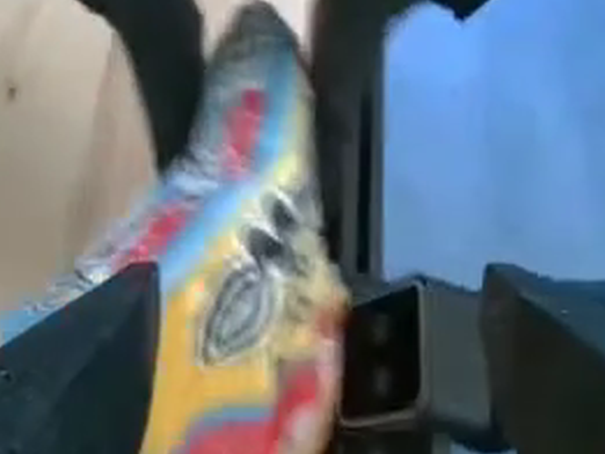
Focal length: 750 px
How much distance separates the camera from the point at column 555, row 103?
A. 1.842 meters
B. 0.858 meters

A. 1.842 meters

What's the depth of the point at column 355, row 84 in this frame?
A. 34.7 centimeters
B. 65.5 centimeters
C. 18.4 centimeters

C. 18.4 centimeters

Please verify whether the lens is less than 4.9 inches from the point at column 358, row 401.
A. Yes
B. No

B. No

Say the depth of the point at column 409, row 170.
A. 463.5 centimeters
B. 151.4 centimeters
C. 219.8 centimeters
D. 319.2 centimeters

B. 151.4 centimeters

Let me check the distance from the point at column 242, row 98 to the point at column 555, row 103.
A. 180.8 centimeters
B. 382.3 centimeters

A. 180.8 centimeters

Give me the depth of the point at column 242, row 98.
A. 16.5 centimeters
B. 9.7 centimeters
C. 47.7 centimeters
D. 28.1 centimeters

A. 16.5 centimeters

